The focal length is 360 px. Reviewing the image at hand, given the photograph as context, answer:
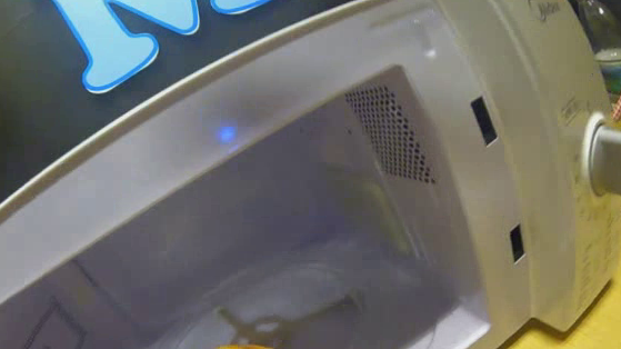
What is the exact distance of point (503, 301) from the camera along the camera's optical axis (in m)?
0.174

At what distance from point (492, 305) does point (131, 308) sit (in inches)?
12.20

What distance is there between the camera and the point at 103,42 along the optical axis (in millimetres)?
390

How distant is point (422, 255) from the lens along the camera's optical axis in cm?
21.9

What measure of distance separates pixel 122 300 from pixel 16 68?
0.382 metres

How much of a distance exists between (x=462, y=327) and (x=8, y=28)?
2.052 feet

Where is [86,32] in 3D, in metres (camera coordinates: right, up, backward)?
(-0.278, 0.228, -0.379)

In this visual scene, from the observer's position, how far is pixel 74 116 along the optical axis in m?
0.391

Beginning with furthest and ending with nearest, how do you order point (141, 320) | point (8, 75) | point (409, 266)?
1. point (8, 75)
2. point (141, 320)
3. point (409, 266)

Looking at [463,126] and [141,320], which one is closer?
[463,126]

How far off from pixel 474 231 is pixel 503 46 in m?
0.094

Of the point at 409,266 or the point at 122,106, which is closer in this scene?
the point at 409,266

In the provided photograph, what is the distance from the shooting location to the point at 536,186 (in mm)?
144

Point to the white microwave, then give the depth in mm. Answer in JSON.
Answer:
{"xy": [527, 140], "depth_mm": 135}

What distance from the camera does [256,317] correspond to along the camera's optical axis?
0.261 m

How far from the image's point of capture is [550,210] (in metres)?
0.145

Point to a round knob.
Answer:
(607,155)

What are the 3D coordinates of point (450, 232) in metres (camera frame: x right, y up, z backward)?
(0.072, -0.031, -0.174)

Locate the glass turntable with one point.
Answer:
(293, 323)

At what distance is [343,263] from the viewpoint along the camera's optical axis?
29.0cm
